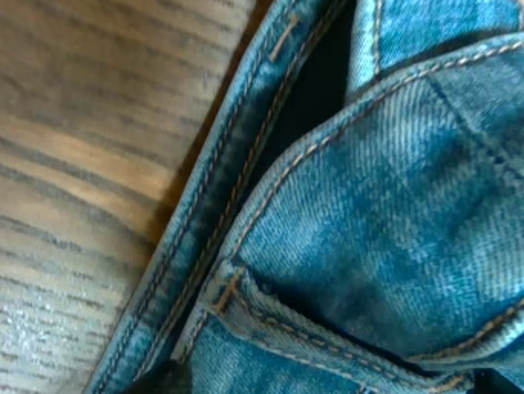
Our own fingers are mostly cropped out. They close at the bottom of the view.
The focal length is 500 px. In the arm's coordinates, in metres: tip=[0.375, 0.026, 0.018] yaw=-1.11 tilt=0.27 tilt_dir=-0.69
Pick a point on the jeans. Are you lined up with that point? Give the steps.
Jeans: at (487, 197)
Going straight down, the gripper lands at: (322, 376)
Offset right in the image ≈ 0.021 m
Offset up in the image ≈ 0.041 m
Image right, in the arm's axes = (cos(yaw), sin(yaw)) = (cos(-1.11), sin(-1.11)) = (0.445, -0.896)
Image up, in the arm's axes = (-sin(yaw), cos(yaw)) = (0.896, 0.445)
Move = offset right × image right + offset up × image up = 0.021 × (0.445, -0.896) + 0.041 × (0.896, 0.445) = (0.046, -0.001) m
Goal = tip + move = (0.375, 0.026) + (0.046, -0.001) = (0.421, 0.025) m
Distance to move = √(0.046² + (-0.001)²) = 0.046 m
Lined up (within 0.02 m)? 0.046 ≥ 0.02, so no
